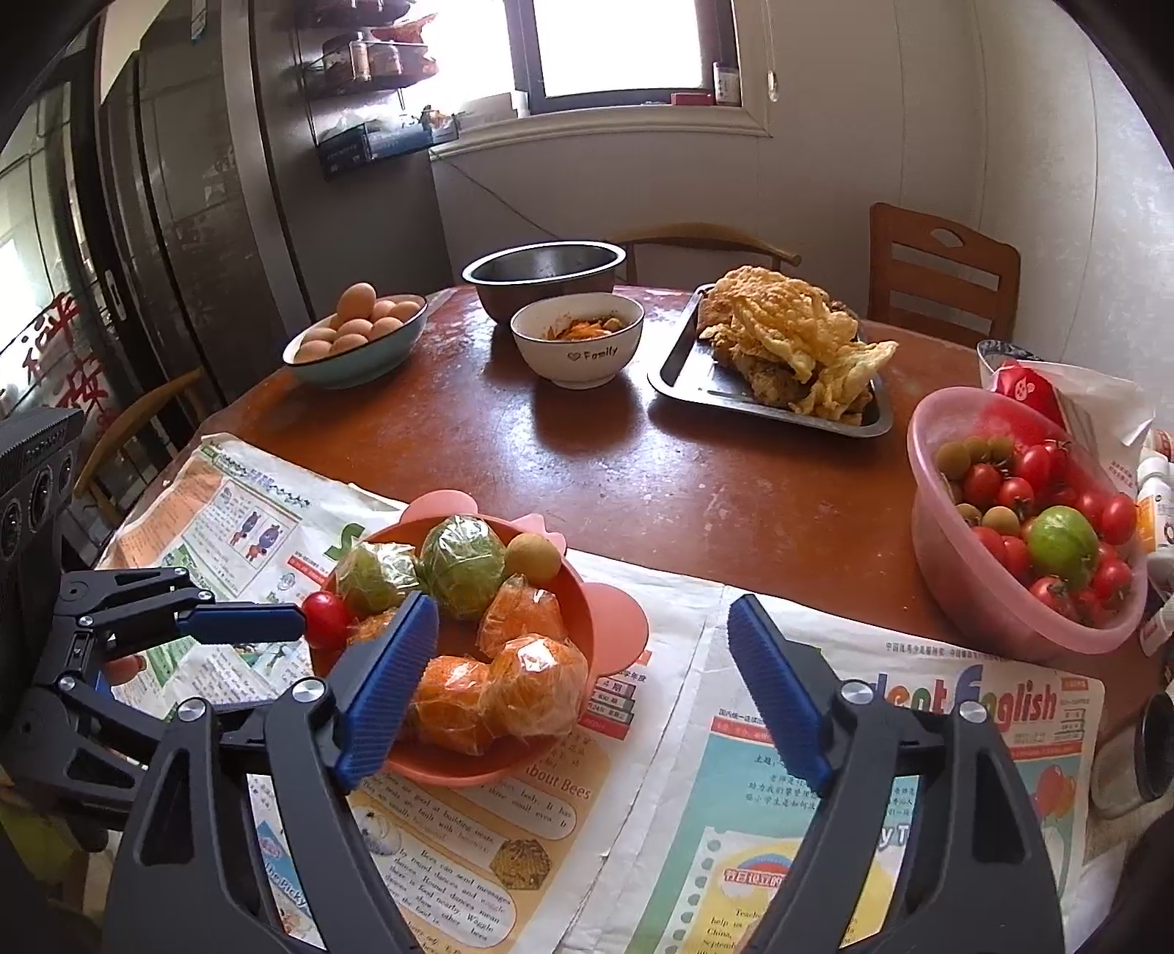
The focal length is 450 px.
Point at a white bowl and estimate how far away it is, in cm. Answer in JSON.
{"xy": [577, 365], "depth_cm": 34.6}
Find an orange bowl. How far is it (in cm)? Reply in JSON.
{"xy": [605, 621], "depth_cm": 19.2}
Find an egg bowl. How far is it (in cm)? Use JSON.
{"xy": [348, 369], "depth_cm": 41.3}
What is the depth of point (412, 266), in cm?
104.3
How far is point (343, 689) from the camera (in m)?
0.074
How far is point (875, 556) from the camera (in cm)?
22.8
